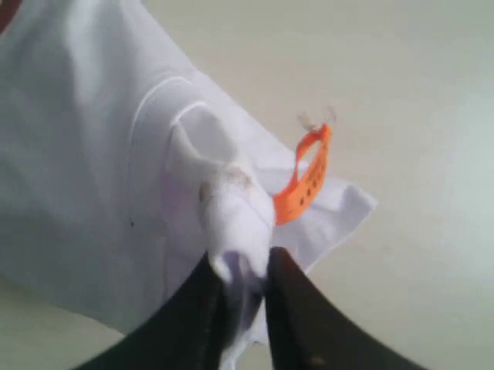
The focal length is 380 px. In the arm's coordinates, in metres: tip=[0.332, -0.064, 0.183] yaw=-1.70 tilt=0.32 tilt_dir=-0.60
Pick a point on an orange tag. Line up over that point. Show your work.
Orange tag: at (309, 174)
Going straight down, the gripper lands at: (244, 271)
Error right in the picture: about 0.089 m
Error up in the picture: about 0.014 m
Picture right, in the arm's axes = (cos(yaw), sin(yaw)) = (cos(-1.70), sin(-1.70)) = (-0.129, -0.992)
Picture up, in the arm's axes = (-sin(yaw), cos(yaw)) = (0.992, -0.129)
Move = error right * picture right + error up * picture up = 0.089 * (-0.129, -0.992) + 0.014 * (0.992, -0.129) = (0.002, -0.090) m
New position = tip + move = (0.332, -0.064) + (0.002, -0.090) = (0.334, -0.154) m
Distance to move = sqrt(0.002^2 + (-0.090)^2) = 0.090 m
Lined up already (within 0.02 m)? 0.090 >= 0.02, so no
